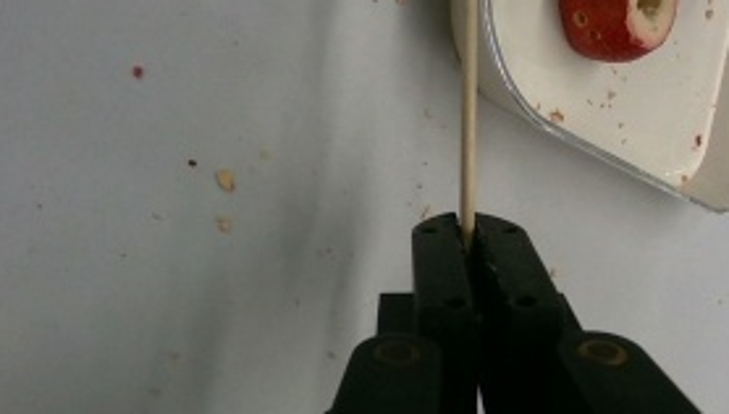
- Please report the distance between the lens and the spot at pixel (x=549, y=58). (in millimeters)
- 149 millimeters
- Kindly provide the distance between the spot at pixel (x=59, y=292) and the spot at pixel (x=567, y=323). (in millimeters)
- 78 millimeters
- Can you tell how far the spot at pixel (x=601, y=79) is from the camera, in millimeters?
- 164 millimeters
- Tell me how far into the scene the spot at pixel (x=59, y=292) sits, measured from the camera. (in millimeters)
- 94 millimeters
